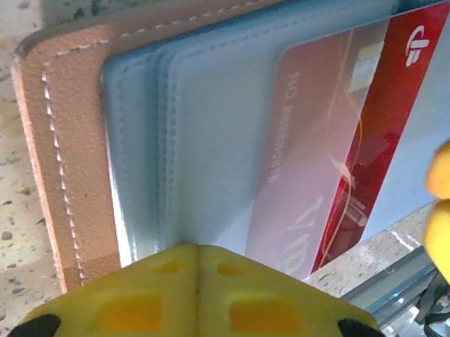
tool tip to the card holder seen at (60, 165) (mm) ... 41
